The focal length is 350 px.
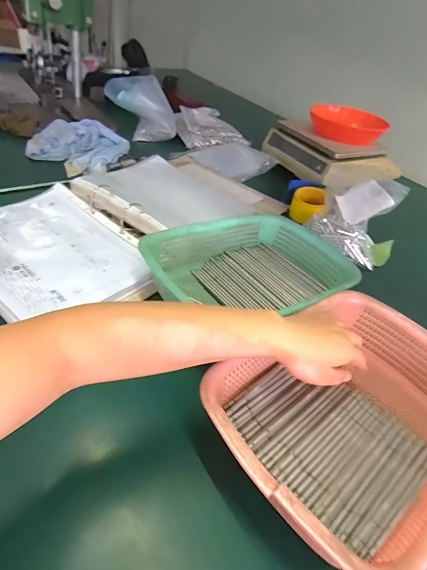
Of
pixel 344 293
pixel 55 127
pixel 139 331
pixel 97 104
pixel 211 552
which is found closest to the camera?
pixel 139 331

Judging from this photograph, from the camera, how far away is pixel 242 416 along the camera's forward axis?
0.369 m

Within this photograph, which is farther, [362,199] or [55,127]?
[55,127]

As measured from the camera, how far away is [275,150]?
967 millimetres

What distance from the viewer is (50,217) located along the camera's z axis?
60.4 centimetres

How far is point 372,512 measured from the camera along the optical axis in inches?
11.79

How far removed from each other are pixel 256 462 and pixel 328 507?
0.267ft

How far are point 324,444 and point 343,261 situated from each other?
29.8 centimetres

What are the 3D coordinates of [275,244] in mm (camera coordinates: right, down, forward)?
(114, -74, 641)

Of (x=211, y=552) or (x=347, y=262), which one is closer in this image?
(x=211, y=552)

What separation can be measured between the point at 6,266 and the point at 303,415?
0.439 meters

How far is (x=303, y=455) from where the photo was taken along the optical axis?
339 millimetres

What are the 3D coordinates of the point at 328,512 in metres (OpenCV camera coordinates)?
(0.099, 0.194, 0.297)

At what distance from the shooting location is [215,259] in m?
0.591

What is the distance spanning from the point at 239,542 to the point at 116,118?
1308 millimetres

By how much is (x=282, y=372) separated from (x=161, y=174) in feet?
1.895

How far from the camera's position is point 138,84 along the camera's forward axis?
2.818 feet

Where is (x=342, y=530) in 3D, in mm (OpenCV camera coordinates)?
(107, 203, 287)

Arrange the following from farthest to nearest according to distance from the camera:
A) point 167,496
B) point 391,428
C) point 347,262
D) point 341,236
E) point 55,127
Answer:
point 55,127, point 341,236, point 347,262, point 391,428, point 167,496

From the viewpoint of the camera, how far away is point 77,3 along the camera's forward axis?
36.78 inches

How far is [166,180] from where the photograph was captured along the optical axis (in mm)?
819

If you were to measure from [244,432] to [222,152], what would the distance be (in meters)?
0.794

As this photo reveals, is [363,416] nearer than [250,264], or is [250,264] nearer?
[363,416]
